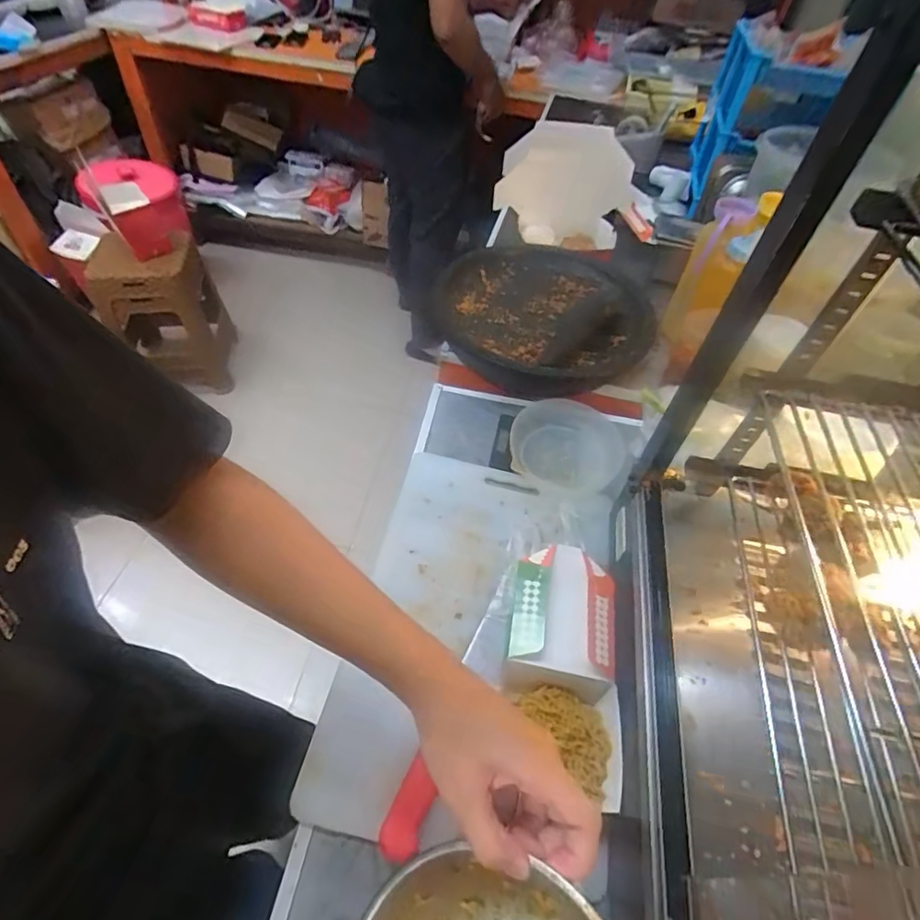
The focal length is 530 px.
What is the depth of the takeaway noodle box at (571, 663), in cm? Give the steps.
Endpoints: (583, 550), (570, 770)
Physical size ≈ 22.3 cm
Size in pixels = √((583 - 570)² + (770 - 550)²) = 220 px
Depth = focal length × physical size / size in pixels = 530 × 22.3 / 220 = 53.7 cm
